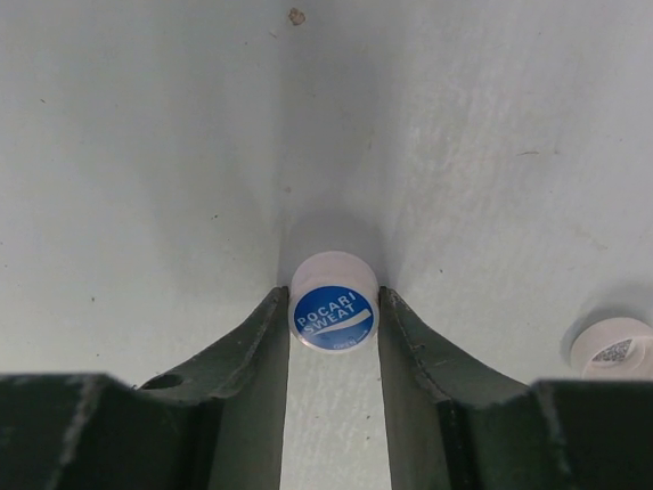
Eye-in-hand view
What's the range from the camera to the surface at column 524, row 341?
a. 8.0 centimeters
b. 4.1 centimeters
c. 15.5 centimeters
c.
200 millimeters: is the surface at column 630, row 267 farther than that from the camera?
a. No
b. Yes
a.
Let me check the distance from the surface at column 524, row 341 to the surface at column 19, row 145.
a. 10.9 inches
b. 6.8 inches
b.
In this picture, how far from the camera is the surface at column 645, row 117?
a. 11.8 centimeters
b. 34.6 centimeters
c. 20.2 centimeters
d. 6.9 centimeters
a.
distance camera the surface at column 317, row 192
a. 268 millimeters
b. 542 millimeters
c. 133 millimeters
c.
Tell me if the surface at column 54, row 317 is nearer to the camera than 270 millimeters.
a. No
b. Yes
b.
